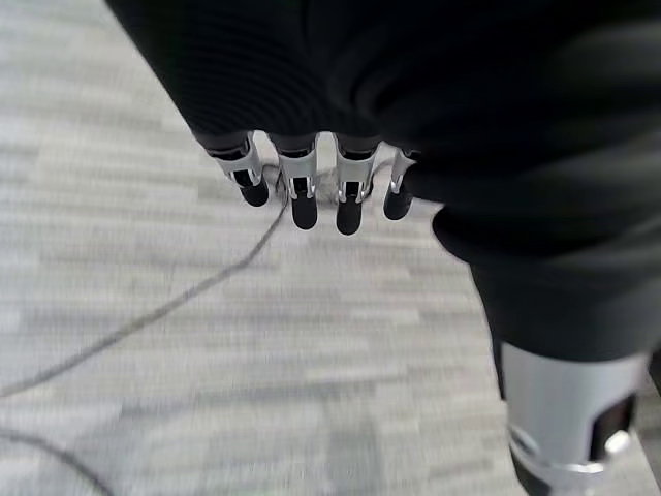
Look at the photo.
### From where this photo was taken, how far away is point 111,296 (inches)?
21.7 in

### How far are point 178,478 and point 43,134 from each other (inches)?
27.4 in

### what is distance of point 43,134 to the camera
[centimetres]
64.0 cm

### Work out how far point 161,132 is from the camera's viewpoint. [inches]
28.4 in

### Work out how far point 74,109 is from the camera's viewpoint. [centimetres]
68.4 cm

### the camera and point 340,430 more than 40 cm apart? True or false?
True

